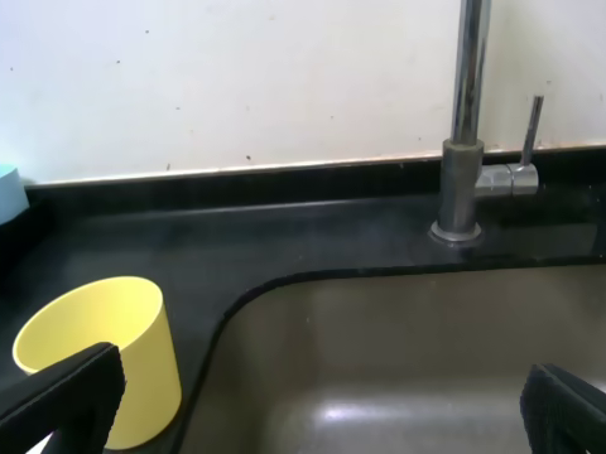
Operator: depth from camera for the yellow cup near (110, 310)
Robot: approximately 10.3 in
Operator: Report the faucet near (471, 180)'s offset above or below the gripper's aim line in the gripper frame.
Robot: down by 2.6 in
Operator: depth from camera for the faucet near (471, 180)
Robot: approximately 15.1 in
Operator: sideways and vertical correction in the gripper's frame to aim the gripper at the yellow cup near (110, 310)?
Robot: left by 5.4 in, then down by 3.6 in
